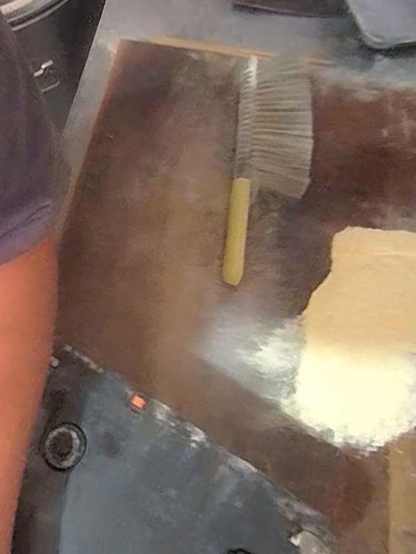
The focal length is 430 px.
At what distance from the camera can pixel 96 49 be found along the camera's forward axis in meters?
0.60

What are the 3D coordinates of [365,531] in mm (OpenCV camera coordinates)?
(130, 211, 420)

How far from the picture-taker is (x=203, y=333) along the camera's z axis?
45.2cm

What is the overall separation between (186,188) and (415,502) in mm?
367

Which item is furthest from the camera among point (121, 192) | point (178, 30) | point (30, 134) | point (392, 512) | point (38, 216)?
point (178, 30)

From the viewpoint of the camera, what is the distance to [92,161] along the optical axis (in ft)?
1.61

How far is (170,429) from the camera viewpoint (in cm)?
31.5

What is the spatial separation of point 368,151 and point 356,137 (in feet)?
0.08

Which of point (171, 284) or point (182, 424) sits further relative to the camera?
point (171, 284)

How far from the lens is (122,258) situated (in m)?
0.46

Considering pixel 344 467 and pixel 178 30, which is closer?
pixel 344 467

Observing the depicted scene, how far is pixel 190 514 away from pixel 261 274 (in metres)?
0.24

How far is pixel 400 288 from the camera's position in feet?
1.60

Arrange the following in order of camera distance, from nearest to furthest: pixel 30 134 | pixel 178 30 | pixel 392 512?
1. pixel 30 134
2. pixel 392 512
3. pixel 178 30

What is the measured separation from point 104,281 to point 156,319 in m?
0.07

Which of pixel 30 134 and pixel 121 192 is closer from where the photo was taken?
pixel 30 134

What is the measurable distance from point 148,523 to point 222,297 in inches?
8.68

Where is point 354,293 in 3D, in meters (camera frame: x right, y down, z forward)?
(0.152, 0.013, 0.480)

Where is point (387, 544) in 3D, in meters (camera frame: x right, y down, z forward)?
(0.147, 0.220, 0.420)

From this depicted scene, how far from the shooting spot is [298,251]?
1.608ft

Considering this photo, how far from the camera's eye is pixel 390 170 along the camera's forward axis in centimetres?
53.1

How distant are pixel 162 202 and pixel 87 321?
16.2cm

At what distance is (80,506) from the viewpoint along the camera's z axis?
295mm
